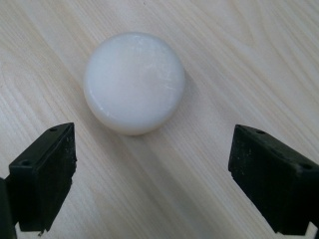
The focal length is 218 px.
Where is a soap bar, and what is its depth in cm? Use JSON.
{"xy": [134, 83], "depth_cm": 13.0}
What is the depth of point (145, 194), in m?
0.160
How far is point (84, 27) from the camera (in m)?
0.172
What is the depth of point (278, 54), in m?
0.174
